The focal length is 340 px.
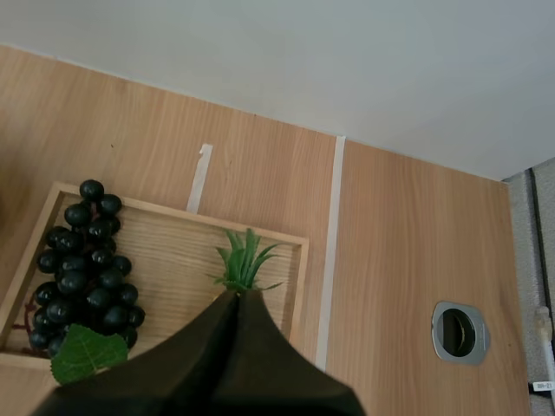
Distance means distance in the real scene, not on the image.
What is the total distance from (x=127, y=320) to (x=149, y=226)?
0.096 metres

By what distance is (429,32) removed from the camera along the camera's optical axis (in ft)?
0.916

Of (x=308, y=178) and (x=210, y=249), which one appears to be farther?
(x=308, y=178)

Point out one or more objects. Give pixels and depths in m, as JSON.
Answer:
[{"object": "crown", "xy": [244, 256], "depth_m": 0.308}, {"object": "grapes", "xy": [88, 261], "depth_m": 0.289}]

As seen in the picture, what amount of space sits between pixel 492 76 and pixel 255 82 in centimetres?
23.5

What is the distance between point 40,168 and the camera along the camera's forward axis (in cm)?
34.4

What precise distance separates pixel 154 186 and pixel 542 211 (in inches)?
19.10

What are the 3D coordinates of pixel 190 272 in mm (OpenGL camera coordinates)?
(-91, -62, -343)

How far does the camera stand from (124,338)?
11.01 inches

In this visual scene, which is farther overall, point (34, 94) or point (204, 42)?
point (34, 94)

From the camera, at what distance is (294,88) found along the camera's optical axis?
0.372 metres

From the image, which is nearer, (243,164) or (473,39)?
(473,39)

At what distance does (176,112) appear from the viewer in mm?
400

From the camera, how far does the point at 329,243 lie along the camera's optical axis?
0.399 meters

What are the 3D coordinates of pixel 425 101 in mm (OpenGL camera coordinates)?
(157, 119, -361)

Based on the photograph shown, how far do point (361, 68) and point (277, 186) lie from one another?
0.158 metres

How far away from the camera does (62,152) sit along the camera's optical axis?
0.354 meters

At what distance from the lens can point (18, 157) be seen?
0.342m
